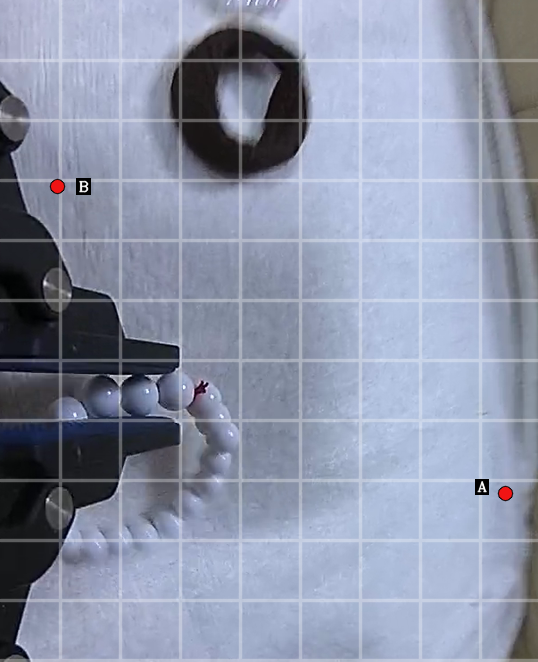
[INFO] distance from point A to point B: 11 in
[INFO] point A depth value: 11 in
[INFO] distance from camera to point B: 5 in
